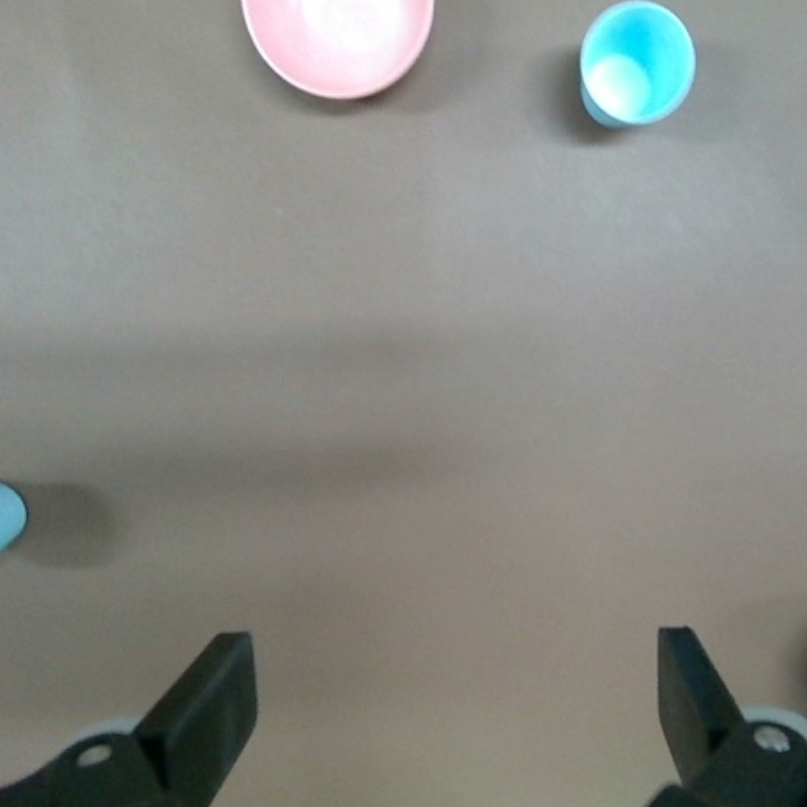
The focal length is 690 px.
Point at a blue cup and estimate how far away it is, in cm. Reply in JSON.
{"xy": [636, 53], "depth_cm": 51.7}
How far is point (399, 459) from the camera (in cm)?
59.4
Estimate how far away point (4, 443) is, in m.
0.585
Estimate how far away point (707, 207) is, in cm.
55.7
